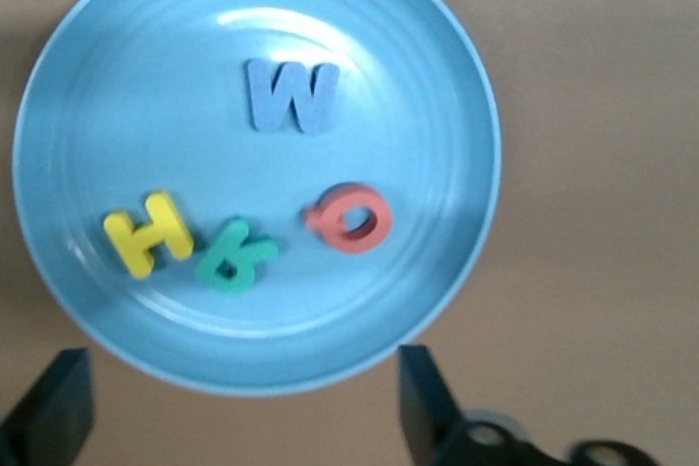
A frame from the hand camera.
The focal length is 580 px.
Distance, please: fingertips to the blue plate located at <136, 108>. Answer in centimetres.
I estimate 12.1 cm.

